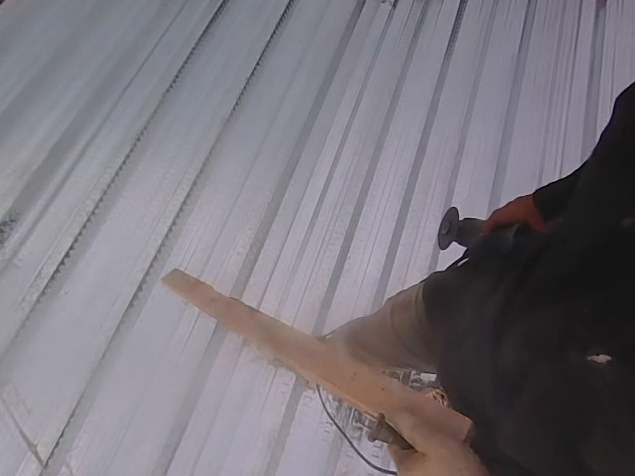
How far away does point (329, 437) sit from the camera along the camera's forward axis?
132.2cm

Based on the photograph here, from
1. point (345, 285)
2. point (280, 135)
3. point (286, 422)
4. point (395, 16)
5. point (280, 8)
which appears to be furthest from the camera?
point (280, 8)

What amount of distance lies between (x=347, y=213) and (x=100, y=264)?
40.30 inches

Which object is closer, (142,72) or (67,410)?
(67,410)

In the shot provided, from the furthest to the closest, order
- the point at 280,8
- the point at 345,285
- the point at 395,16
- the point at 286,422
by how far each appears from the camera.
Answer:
the point at 280,8 → the point at 395,16 → the point at 345,285 → the point at 286,422

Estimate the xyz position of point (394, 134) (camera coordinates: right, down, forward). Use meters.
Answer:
(0.367, -0.488, 1.834)

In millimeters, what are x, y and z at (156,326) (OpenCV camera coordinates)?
(-622, 342, 1496)

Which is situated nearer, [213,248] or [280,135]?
[213,248]

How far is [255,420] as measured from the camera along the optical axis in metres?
1.33

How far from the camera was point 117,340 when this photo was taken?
1452 mm

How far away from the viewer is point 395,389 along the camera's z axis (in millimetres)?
541

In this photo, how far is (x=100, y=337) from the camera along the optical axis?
146.4 centimetres

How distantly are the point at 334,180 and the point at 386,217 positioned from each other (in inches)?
11.14

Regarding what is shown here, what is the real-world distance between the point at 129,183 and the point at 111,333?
2.131 ft

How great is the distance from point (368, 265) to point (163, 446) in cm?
96.3

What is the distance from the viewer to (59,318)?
4.904 ft

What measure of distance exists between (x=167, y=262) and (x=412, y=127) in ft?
4.14

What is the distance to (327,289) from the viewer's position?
1484 millimetres

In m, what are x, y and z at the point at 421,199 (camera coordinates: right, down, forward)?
(0.427, -0.157, 1.587)

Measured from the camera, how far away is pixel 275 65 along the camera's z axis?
6.656 feet

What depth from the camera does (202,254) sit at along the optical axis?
1609 mm

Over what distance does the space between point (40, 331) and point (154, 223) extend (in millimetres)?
581

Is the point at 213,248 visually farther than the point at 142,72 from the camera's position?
No
